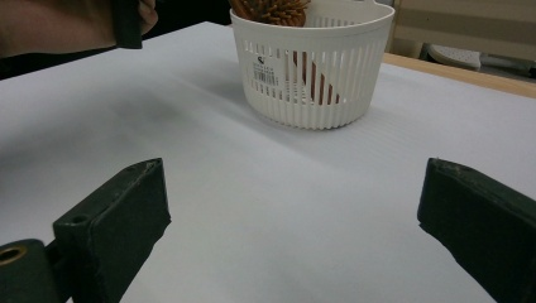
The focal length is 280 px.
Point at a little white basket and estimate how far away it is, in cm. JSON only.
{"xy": [310, 66], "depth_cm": 23.3}
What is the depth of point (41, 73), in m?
0.44
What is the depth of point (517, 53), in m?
1.08
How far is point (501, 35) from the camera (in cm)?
109.0
